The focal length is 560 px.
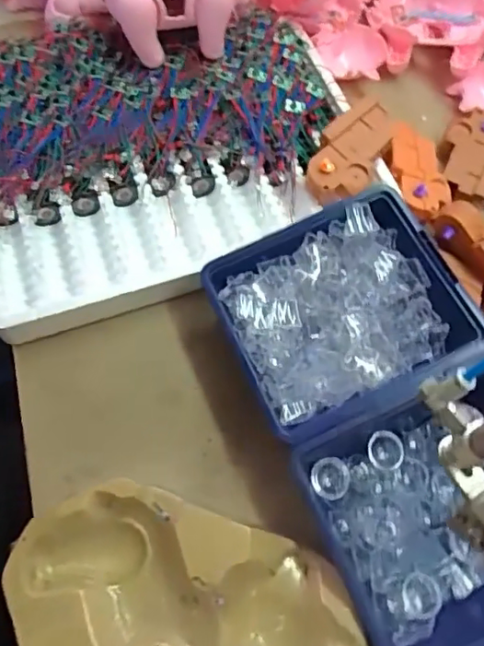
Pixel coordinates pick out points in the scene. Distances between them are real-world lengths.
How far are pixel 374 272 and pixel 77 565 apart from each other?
282 mm

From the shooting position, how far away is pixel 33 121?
45.1 cm

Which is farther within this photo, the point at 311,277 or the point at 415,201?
the point at 415,201

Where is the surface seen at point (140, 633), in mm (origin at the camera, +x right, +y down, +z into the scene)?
(-61, 184, 357)

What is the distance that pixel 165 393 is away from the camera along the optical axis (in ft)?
1.405

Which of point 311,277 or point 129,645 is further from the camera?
point 311,277

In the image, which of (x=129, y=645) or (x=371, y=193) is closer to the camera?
(x=129, y=645)

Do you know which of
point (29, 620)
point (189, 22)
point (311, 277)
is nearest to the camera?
point (29, 620)

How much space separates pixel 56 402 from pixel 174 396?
3.49 inches

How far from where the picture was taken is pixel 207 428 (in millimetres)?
425

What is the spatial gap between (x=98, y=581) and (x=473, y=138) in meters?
0.471

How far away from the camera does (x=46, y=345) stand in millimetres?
438

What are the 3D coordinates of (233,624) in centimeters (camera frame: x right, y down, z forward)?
(-0.6, 17.3, 34.7)

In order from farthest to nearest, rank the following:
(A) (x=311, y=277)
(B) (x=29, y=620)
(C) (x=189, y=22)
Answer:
(C) (x=189, y=22) → (A) (x=311, y=277) → (B) (x=29, y=620)

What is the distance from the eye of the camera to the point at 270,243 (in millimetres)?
417

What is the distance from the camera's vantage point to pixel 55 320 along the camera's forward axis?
0.411m

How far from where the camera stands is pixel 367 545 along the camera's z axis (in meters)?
0.398

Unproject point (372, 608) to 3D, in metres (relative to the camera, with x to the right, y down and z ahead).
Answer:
(0.080, 0.174, 0.369)

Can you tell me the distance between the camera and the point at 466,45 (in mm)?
529

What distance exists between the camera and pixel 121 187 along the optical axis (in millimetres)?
459

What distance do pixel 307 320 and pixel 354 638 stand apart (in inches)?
7.74

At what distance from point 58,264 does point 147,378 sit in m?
0.124

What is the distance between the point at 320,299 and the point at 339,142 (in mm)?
138
